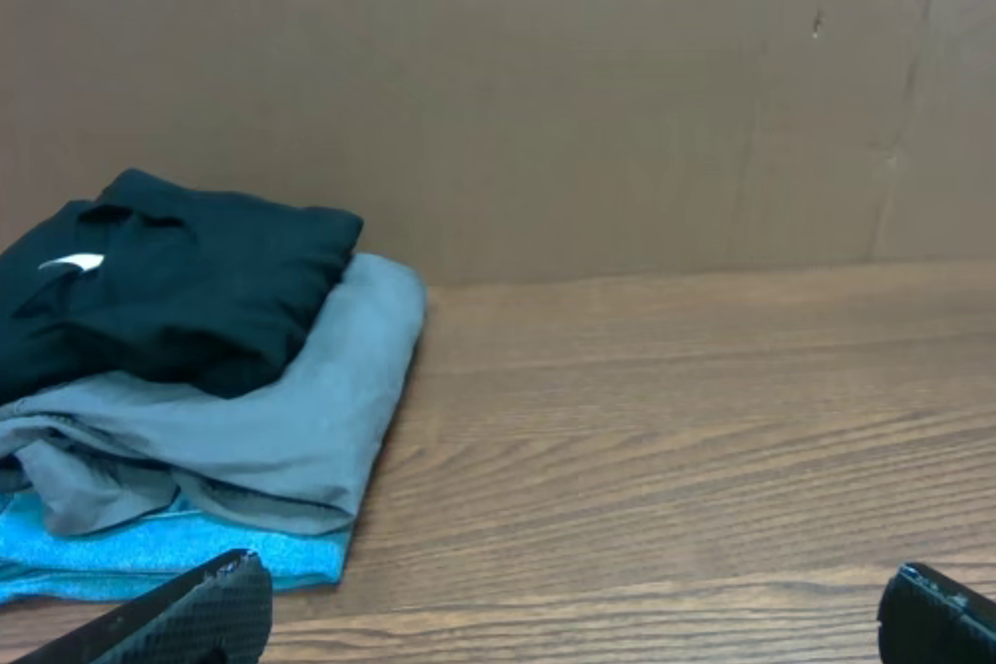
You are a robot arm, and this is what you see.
Distance of the gray garment at x=116, y=438 from the gripper fingertips? Roughly is fine. 29 cm
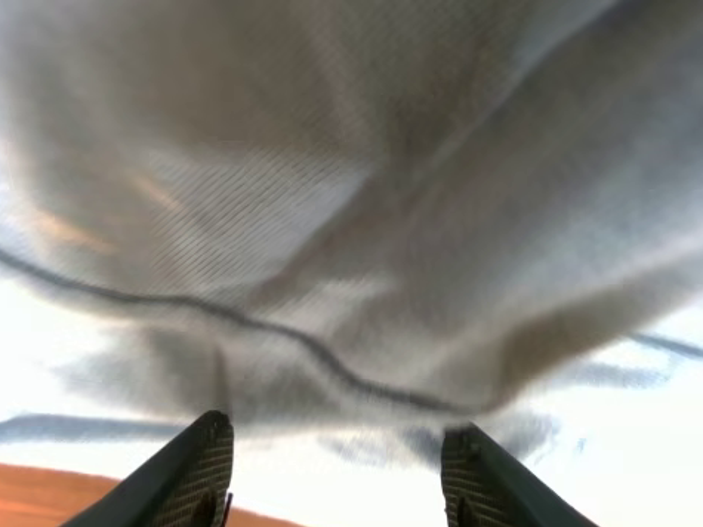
Distance of the gray garment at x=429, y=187 from the gripper fingertips? Roughly is fine. 5 cm
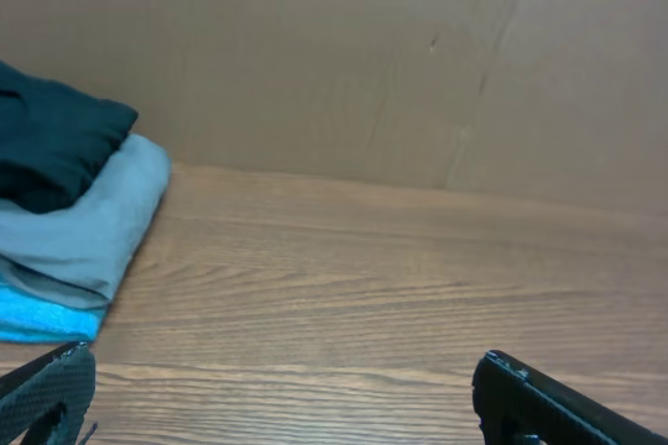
Distance of the gray garment at x=58, y=252 from the gripper fingertips? Roughly is fine. 26 cm
